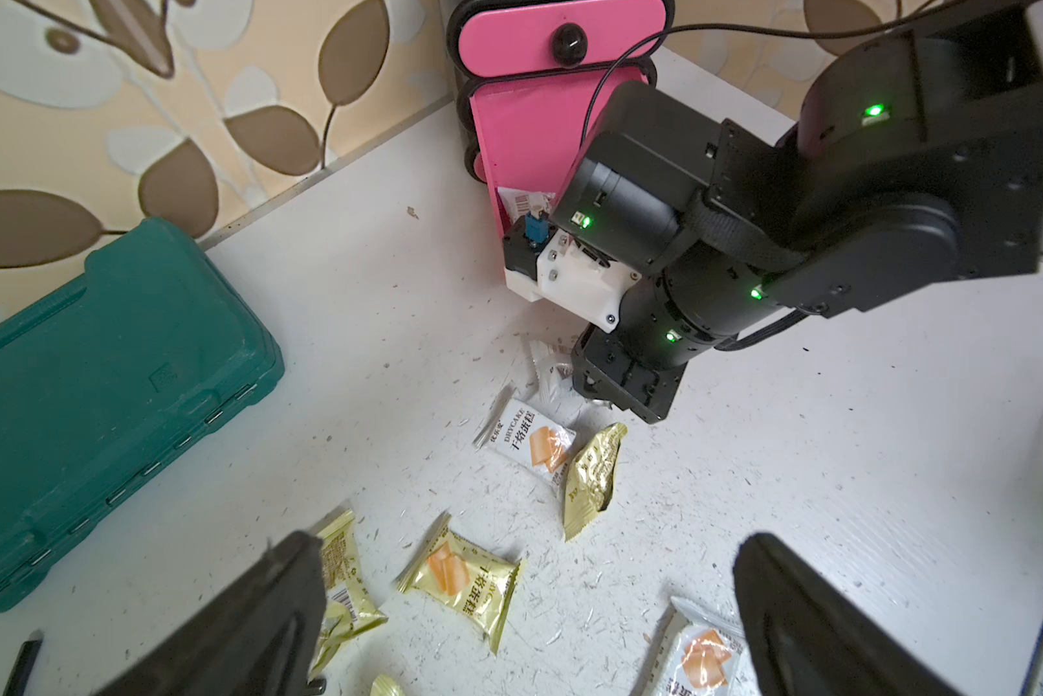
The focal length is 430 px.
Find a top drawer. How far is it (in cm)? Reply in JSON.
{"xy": [503, 44], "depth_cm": 35.9}
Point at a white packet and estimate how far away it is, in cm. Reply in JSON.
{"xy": [528, 437], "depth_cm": 33.9}
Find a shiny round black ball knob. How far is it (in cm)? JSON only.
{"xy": [567, 39], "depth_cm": 35.4}
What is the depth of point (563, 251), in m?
0.286
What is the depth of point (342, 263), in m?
0.438
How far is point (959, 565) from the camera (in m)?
0.320
